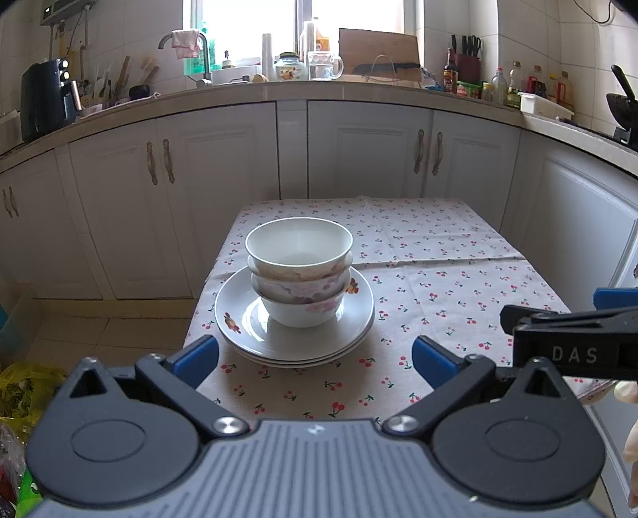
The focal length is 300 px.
Q: distance between the spot at (202, 154) and the plates seen at (293, 342), in millimeters? 711 mm
Give me the depth of the spot at (186, 167). (Unit: millimeters) 807 mm
Estimate how far from the lens the spot at (202, 154) is. (Unit: millimeters) 790 mm
Tell me the depth offset from the plates seen at (293, 342) to the spot at (551, 220). (Unit: millimeters) 420 mm
distance from camera to the spot at (547, 263), in millimeters? 759 mm
